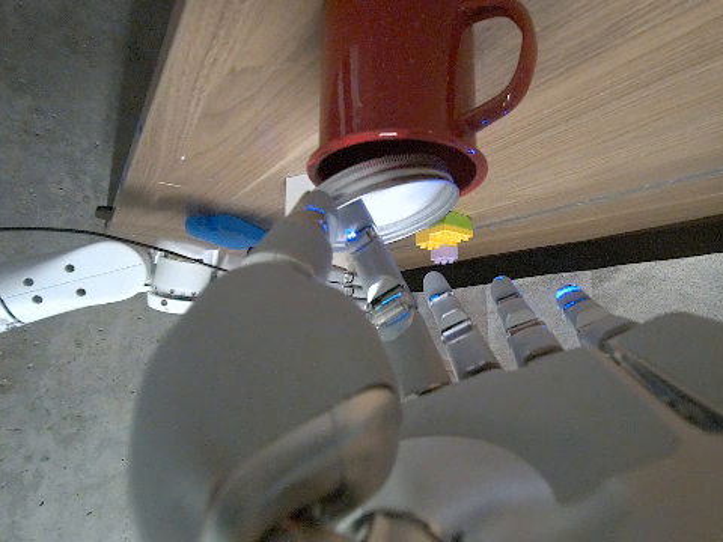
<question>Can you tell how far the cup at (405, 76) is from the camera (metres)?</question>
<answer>Roughly 0.138 m.</answer>
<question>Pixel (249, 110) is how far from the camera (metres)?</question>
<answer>Roughly 0.270 m.</answer>
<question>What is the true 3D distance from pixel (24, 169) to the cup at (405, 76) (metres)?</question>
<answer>Roughly 0.926 m.</answer>
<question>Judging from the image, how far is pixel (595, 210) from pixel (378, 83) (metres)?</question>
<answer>Roughly 0.462 m.</answer>
